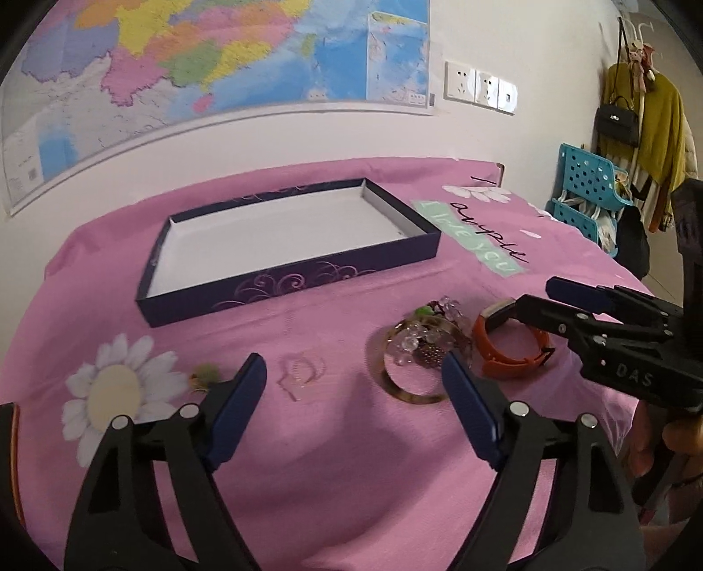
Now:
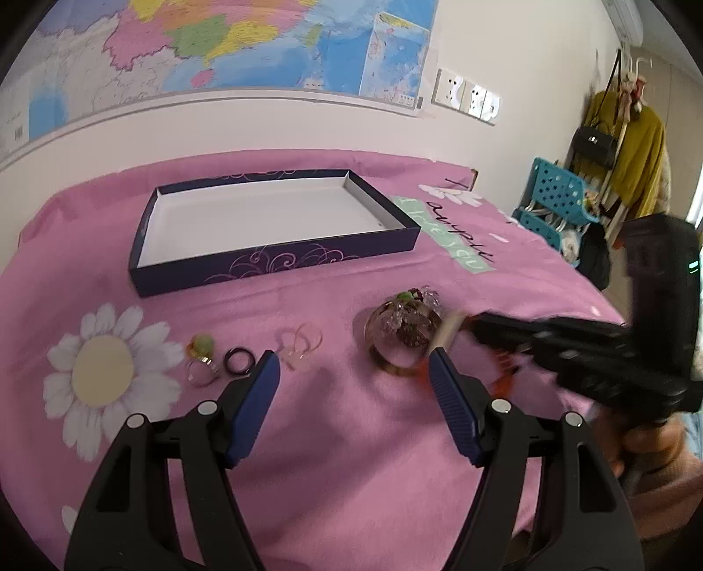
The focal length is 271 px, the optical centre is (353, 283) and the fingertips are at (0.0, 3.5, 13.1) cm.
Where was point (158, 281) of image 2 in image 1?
[166, 310]
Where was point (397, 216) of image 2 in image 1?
[417, 222]
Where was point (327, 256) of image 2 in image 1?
[340, 273]
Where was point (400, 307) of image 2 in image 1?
[418, 326]
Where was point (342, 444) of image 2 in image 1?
[351, 476]
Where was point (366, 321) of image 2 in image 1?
[379, 343]
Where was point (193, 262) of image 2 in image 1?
[198, 289]
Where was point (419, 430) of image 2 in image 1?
[438, 462]
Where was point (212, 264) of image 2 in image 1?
[217, 291]
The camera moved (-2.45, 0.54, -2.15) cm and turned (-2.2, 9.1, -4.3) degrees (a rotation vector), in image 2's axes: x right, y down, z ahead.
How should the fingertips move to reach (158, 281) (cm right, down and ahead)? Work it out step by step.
In image 1: (166, 310)
Lens distortion: large, but it mostly cancels out here
With the camera's turn undone = (166, 310) rotated by (2.2, -9.1, 4.3) degrees = (93, 285)
Disparity in x = 93 - 158 = -65 px
Pixels from centre = 93 - 353 = -260 px
Depth = (focal length * move right - pixels from centre * move ahead) / disparity = (271 * (-2.45) - (-260) * (-2.15)) / (-65) = (-663.95 - 559) / (-65) = -1222.95 / (-65) = 18.8 cm
Right of the camera: about -16.6 cm
Down from the camera: about -0.2 cm
Offset = (right, down, depth) - fingertips = (-16.6, -0.2, 18.8) - (0.0, 3.5, 13.1) = (-16.6, -3.7, 5.7) cm
Would the fingertips close on that exact spot? no
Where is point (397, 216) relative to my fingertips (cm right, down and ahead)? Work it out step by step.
In image 1: (417, 222)
Lens distortion: small
With the camera's turn undone = (417, 222) rotated by (2.2, -9.1, 4.3) degrees = (378, 216)
Disparity in x = 378 - 397 = -19 px
Pixels from centre = 378 - 353 = 25 px
Depth = (focal length * move right - pixels from centre * move ahead) / disparity = (271 * (-2.45) - 25 * (-2.15)) / (-19) = (-663.95 - (-53.75)) / (-19) = -610.2 / (-19) = 32.1 cm
Right of the camera: about 5.4 cm
Down from the camera: about -8.1 cm
Offset = (right, down, depth) - fingertips = (5.4, -8.1, 32.1) - (0.0, 3.5, 13.1) = (5.4, -11.6, 19.0) cm
Would the fingertips close on that exact spot? no
